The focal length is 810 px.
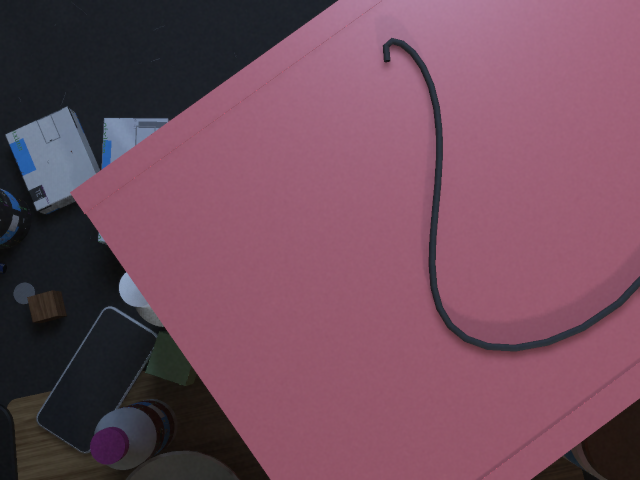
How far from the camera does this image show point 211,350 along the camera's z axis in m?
0.421

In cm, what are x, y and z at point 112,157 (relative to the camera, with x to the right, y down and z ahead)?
(-20.3, -8.1, 79.4)

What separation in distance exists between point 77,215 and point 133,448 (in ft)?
0.911

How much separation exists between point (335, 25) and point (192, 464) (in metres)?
0.527

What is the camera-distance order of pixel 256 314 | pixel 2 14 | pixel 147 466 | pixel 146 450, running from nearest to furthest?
pixel 256 314
pixel 146 450
pixel 147 466
pixel 2 14

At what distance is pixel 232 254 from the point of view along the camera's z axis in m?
0.426

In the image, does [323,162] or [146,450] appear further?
[146,450]

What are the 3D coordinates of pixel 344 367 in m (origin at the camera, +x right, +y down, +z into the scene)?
(0.013, 0.065, 0.417)

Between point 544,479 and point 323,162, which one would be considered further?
point 544,479

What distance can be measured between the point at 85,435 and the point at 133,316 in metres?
0.130

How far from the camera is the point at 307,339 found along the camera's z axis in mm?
419

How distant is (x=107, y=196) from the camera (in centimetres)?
43.1

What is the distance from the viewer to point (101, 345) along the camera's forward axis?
0.841 metres

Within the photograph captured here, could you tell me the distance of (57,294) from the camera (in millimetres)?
844

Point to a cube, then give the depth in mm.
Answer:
(170,361), 802 mm

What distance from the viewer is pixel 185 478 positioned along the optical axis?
32.48 inches

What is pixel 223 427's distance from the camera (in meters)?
0.835

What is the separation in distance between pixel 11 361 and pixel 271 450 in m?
0.531
